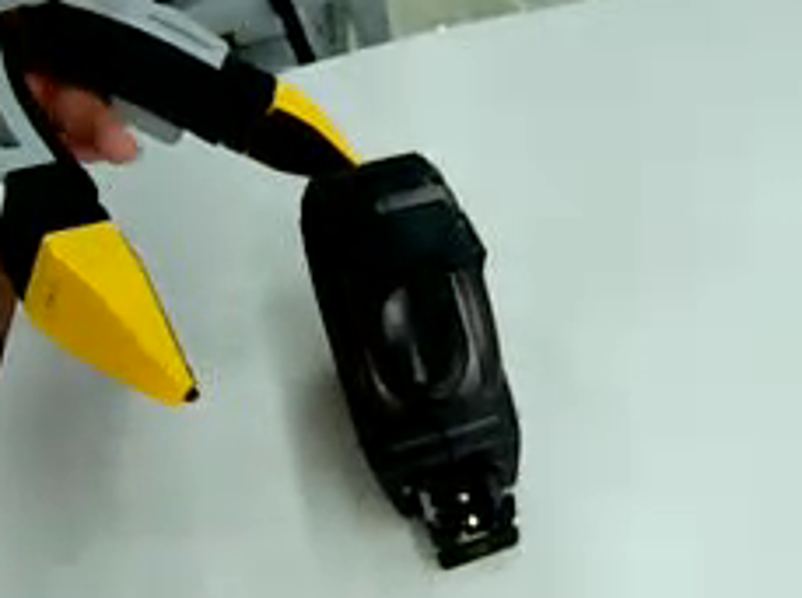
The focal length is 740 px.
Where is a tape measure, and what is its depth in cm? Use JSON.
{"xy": [418, 340], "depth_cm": 19.5}
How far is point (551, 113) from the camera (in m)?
0.420
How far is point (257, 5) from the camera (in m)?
1.016
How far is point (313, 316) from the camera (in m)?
0.304
